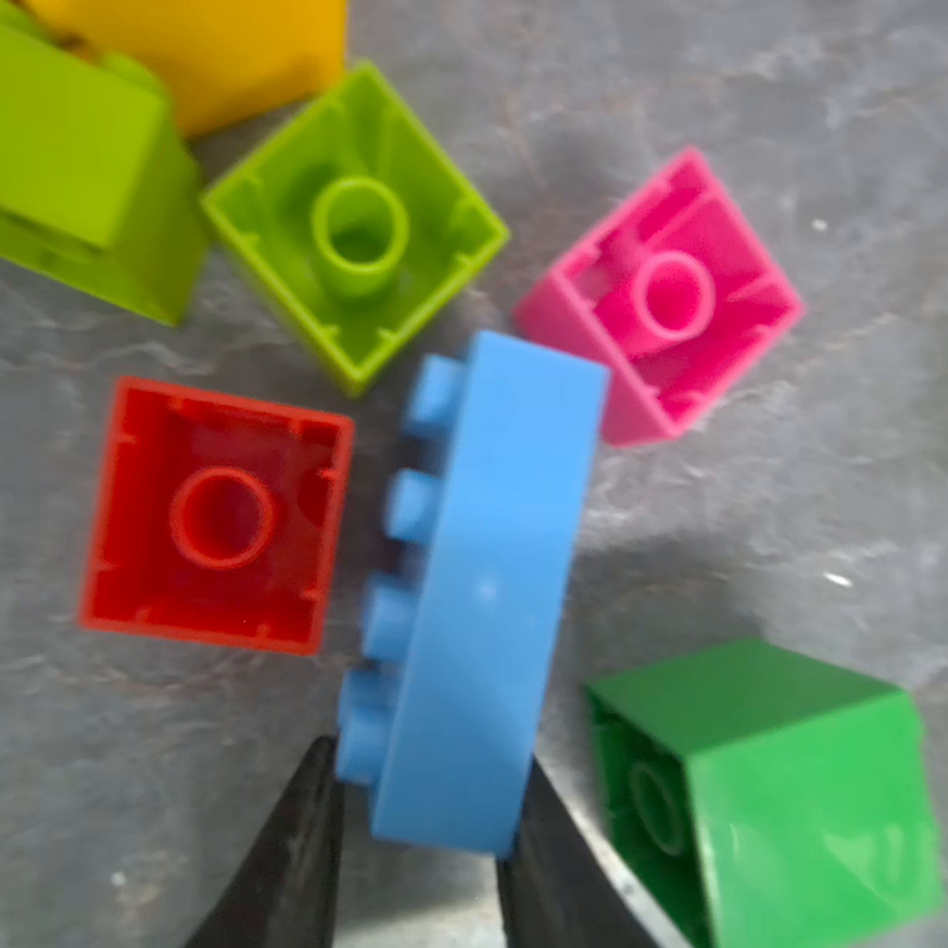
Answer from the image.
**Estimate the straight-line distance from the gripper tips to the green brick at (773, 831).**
Close to 6 cm.

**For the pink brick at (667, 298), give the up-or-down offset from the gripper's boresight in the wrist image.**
7 cm up in the wrist view.

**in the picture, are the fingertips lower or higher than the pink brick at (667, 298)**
In the picture, the fingertips appear lower than the pink brick at (667, 298).

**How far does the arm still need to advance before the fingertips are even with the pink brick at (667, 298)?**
I'd say 3 cm.

